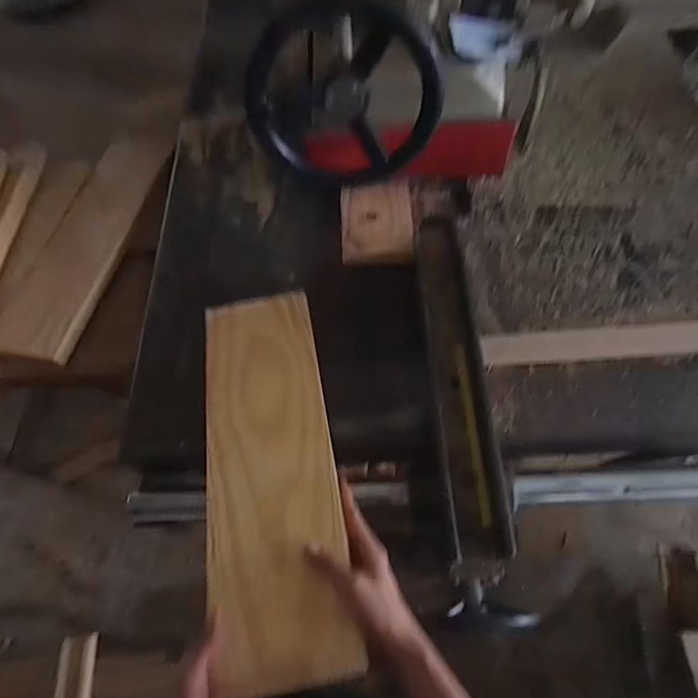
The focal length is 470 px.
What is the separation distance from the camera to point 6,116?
1309 millimetres

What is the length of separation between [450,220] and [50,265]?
68.7 centimetres

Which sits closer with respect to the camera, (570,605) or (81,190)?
(81,190)

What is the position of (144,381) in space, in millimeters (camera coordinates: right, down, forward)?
(-311, 52, 711)

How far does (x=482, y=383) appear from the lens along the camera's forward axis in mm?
622

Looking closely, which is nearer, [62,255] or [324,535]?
[324,535]

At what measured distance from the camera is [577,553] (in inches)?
50.78

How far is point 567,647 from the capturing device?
3.918 ft

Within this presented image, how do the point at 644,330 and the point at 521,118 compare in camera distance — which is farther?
the point at 521,118

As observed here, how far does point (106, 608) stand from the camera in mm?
1313

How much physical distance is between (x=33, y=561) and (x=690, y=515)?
1.994m

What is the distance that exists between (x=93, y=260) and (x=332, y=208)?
0.421 metres

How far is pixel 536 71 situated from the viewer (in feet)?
2.263

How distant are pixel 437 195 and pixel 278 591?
25.52 inches

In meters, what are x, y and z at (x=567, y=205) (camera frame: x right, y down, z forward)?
(0.366, -0.237, 0.797)

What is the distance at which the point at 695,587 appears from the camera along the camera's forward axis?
3.404 ft

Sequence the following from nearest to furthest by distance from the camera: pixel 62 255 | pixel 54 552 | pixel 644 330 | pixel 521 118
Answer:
pixel 644 330, pixel 521 118, pixel 62 255, pixel 54 552

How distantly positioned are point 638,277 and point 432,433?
0.406m

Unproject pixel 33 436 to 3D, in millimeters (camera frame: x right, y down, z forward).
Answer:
(-908, 256, 1339)

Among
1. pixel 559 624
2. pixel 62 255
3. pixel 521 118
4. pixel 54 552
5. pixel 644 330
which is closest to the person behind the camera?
pixel 644 330

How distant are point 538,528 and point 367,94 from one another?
1250 millimetres

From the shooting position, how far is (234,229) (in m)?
0.818

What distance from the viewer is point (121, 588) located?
1.318 metres
